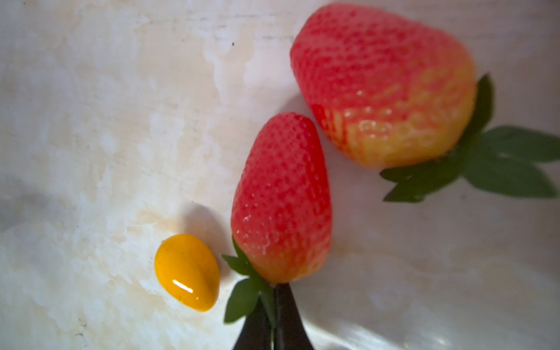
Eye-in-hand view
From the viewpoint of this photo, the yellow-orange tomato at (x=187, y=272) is 9.3 cm away.
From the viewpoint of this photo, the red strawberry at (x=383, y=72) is 5.5 cm away.
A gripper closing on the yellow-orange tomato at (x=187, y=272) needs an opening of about 3.6 cm.
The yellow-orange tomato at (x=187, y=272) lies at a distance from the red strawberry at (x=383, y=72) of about 10.8 cm.
